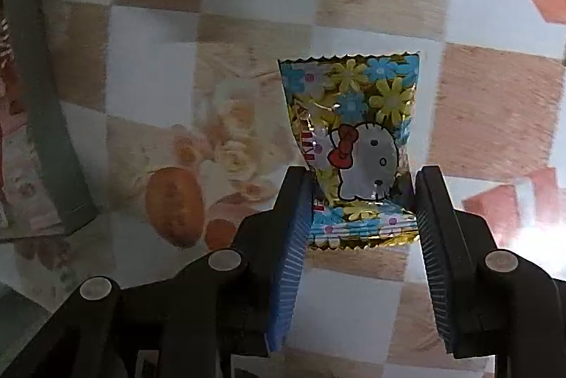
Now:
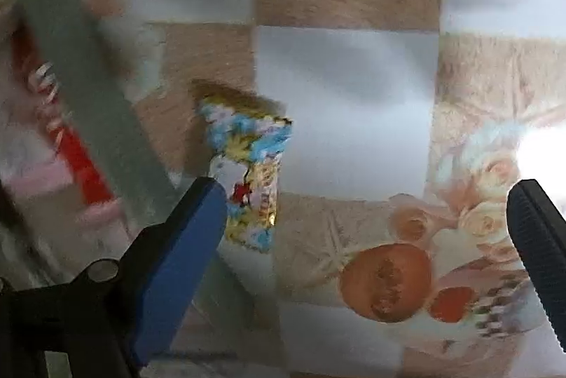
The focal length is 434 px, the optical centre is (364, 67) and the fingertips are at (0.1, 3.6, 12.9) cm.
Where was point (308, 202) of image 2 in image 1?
[126, 125]
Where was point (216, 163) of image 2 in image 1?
[83, 94]
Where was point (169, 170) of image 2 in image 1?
[60, 98]
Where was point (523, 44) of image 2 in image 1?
[250, 23]
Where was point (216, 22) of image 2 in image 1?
[95, 2]
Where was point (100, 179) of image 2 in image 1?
[20, 98]
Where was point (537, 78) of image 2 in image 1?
[259, 47]
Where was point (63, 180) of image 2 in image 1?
out of view
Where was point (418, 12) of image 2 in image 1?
[190, 0]
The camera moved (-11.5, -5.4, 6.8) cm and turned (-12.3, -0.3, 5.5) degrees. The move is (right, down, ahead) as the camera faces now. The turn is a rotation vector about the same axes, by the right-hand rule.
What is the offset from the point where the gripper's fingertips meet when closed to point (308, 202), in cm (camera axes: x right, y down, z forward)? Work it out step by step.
Same point in image 1: (126, 125)
Lens distortion: too large to triangulate
Estimated depth ≈ 16.3 cm
Right of the camera ≈ -2.2 cm
Down from the camera ≈ 5.3 cm
Offset = (right, down, depth) − fingertips = (-2.2, 5.3, 16.3) − (0.1, 3.6, 12.9) = (-2.3, 1.7, 3.4) cm
Between the fingers? no
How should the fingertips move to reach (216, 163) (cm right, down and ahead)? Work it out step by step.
Same point in image 1: (83, 94)
Lens distortion: large, but it has little effect on this depth
With the camera's turn undone = (83, 94) rotated by (12.3, 0.3, -5.5) degrees = (85, 27)
Shift in y = 27 − 163 = -136 px
Pixels from centre = 27 − 67 = -40 px
Depth = (focal length × move down − pixels from centre × move ahead) / shift = (434 × (-5.4) − (-40) × 6.8) / (-136) = (-2343.6 − (-272)) / (-136) = -2071.6 / (-136) = 15.2 cm
Right of the camera ≈ -5.5 cm
Down from the camera ≈ 3.6 cm
Offset = (right, down, depth) − fingertips = (-5.5, 3.6, 15.2) − (0.1, 3.6, 12.9) = (-5.6, 0.0, 2.3) cm
Between the fingers? no
